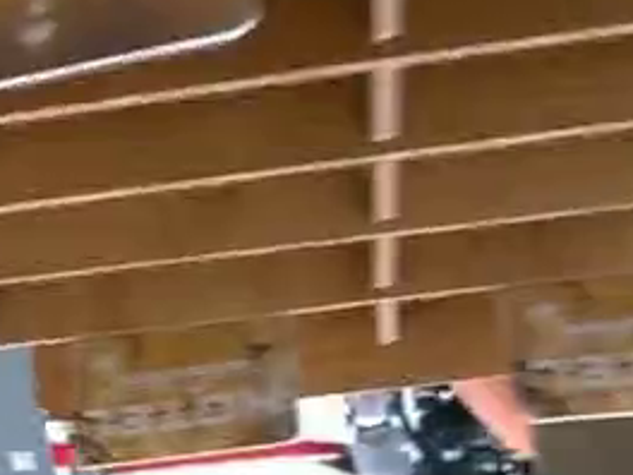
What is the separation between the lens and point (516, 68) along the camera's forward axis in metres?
0.216

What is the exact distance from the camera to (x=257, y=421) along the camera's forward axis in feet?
0.746

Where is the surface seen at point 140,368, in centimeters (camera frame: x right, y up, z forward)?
(-4.2, -3.1, 24.6)

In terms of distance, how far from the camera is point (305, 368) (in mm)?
259

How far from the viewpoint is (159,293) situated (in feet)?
0.813

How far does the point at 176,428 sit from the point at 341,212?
59mm

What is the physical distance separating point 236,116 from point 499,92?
0.162 ft

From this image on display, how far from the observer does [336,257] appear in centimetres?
24.9

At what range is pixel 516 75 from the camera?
21.5cm

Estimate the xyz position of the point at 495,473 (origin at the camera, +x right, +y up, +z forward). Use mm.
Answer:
(332, -454, 2071)

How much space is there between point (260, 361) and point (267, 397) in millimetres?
12

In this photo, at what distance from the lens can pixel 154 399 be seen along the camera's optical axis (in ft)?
0.781

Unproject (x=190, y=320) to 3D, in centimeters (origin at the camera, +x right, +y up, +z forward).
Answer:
(-3.0, -1.9, 24.5)

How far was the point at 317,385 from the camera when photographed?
258 millimetres

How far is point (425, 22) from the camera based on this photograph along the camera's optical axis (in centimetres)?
19.2

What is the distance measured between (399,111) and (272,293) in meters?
0.057

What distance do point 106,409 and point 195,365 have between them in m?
0.023
